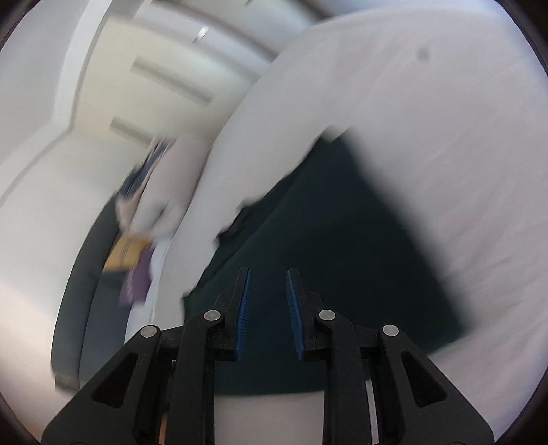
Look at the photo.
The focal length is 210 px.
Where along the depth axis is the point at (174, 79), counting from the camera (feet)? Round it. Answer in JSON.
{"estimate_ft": 7}
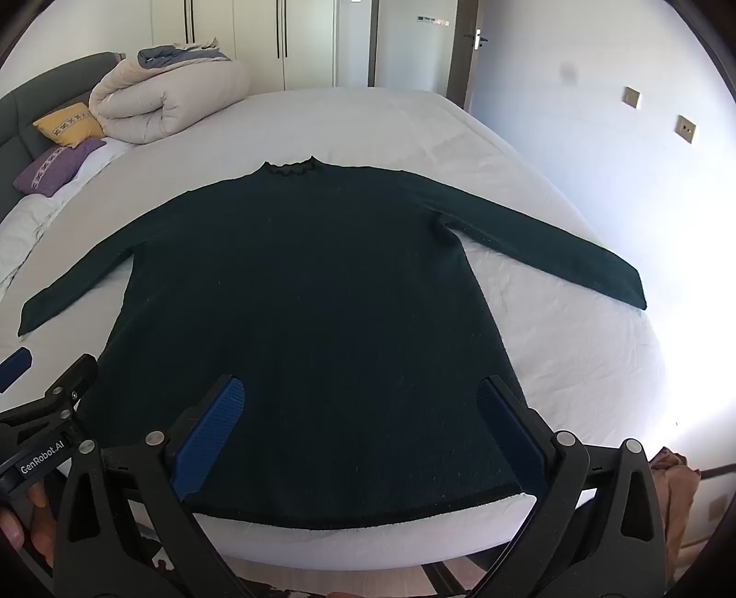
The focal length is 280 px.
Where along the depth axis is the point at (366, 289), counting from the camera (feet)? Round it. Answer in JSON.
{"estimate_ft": 1}
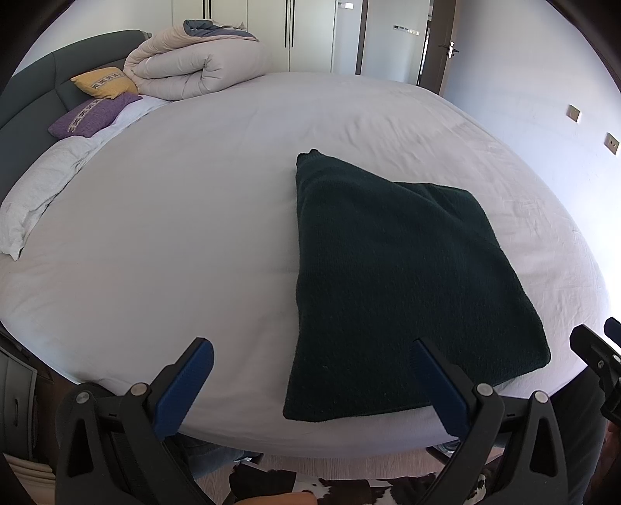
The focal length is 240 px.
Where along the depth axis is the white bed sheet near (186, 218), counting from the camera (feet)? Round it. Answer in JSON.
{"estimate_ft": 1}
